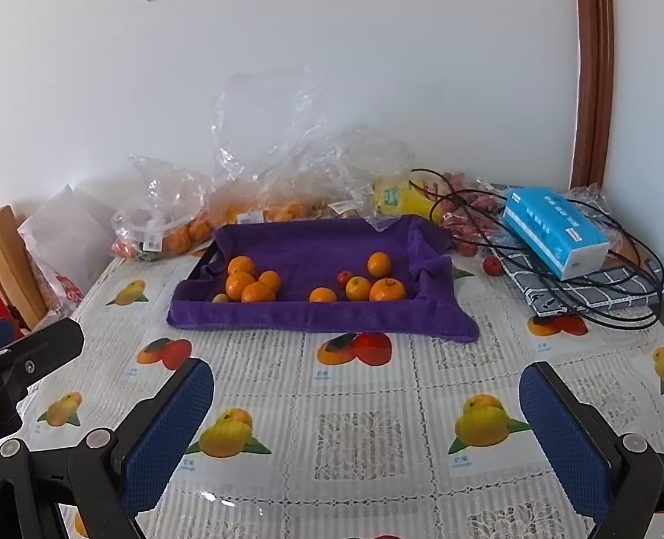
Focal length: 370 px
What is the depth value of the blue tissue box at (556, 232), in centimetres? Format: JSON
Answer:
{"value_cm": 40.7}
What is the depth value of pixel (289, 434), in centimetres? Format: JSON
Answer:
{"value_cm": 32.0}
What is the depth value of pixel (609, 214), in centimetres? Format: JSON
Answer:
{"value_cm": 51.8}
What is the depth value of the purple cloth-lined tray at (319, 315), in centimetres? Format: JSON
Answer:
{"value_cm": 41.8}
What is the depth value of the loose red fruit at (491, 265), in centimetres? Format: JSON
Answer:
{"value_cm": 46.4}
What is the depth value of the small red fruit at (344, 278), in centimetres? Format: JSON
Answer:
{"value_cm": 47.7}
